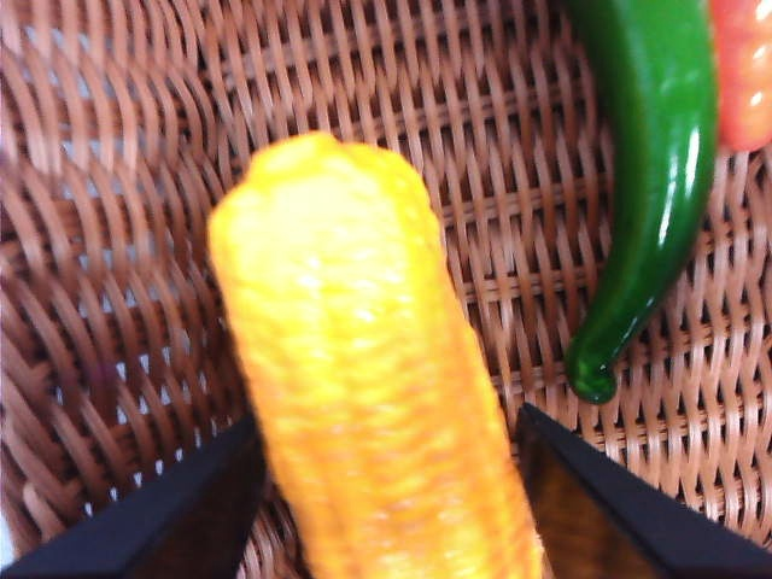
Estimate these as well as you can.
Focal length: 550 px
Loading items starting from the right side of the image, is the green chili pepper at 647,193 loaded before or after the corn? Before.
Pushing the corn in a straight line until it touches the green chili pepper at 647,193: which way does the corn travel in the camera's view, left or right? Right.
